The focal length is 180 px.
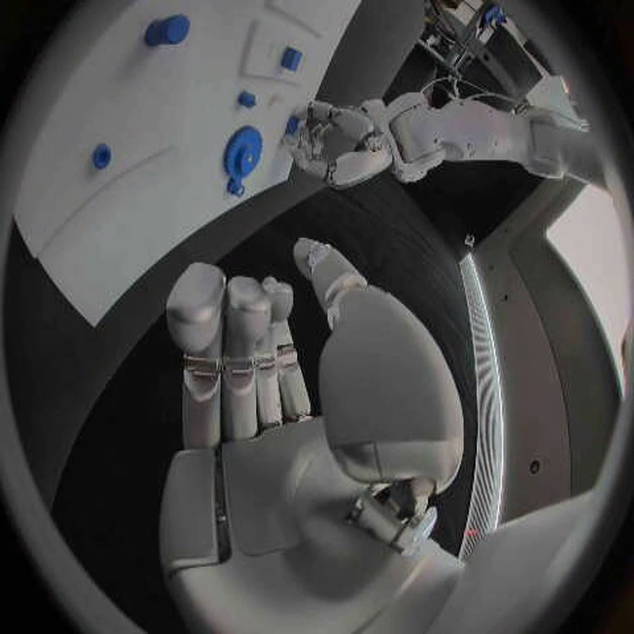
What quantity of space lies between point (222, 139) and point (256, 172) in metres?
0.10

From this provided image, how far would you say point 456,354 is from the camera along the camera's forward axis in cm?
118.5

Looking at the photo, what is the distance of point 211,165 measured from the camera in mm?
165

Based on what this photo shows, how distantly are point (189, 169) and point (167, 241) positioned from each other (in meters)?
0.08

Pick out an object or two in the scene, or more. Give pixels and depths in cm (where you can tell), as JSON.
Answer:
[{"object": "round blue disc", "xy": [243, 149], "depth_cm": 17.3}, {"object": "wrists", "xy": [418, 136]}]

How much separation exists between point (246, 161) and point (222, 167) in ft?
0.10

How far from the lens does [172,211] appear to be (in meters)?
0.15

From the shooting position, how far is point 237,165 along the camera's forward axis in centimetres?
18.3

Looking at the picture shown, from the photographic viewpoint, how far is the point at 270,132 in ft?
0.67

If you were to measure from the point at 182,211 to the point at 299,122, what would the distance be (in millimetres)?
213

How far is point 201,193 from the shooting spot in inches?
7.01

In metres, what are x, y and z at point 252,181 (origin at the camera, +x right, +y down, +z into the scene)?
(-0.100, -0.179, 0.254)

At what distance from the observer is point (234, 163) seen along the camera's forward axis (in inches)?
7.07

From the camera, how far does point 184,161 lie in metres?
0.13

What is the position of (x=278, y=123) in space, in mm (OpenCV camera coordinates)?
(-52, -229, 202)
